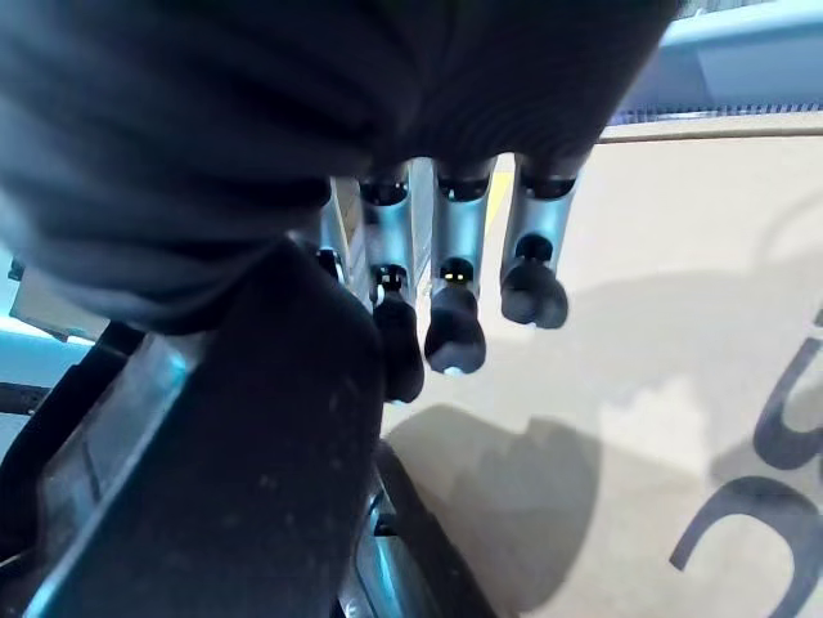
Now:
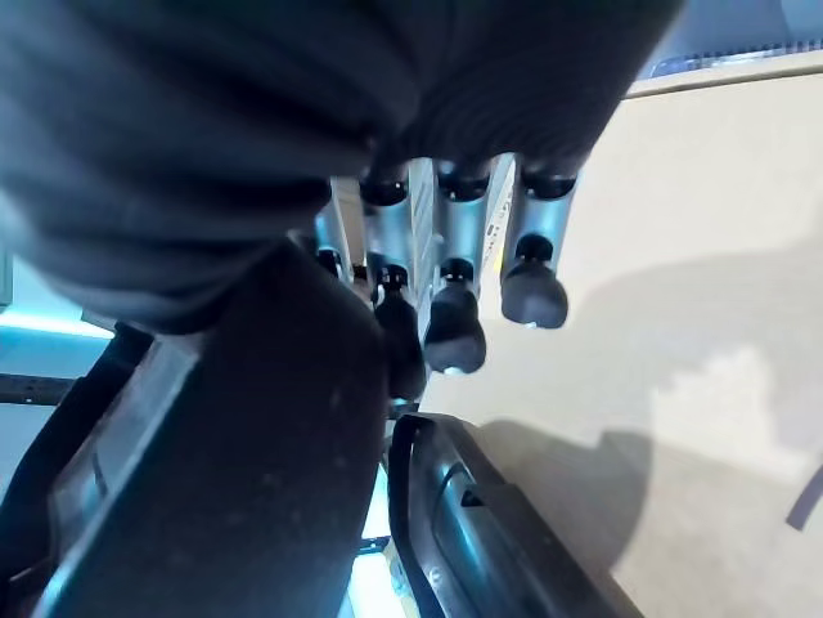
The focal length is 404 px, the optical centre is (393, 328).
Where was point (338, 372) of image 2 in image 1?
on the gripper
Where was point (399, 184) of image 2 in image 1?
on the gripper
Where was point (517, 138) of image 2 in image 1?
on the gripper
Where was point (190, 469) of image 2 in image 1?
on the gripper
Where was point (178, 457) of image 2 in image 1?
on the gripper
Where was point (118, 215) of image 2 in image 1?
on the gripper
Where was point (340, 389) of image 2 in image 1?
on the gripper
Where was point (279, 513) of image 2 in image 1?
on the gripper
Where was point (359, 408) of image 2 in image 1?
on the gripper
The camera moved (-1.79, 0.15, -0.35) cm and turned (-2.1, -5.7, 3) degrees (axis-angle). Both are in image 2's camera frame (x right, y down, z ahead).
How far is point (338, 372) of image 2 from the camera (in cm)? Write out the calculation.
Match in image 1: it moves with the camera, so can't triangulate
Depth by eye ~ 7.8 cm
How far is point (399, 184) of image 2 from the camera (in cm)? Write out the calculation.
Match in image 1: it moves with the camera, so can't triangulate
Depth by eye ~ 11.7 cm
